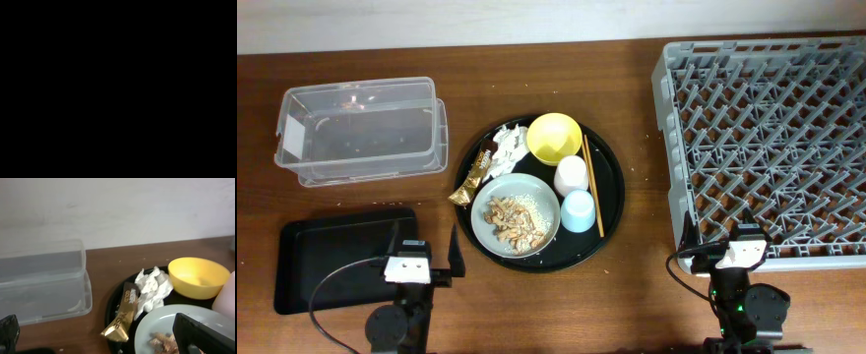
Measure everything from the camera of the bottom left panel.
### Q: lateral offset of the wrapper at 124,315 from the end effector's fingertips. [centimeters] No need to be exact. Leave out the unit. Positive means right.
5

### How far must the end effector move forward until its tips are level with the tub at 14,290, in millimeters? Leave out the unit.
160

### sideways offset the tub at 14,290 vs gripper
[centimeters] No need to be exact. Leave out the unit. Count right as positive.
-15

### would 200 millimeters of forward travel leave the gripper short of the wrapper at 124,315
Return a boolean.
false

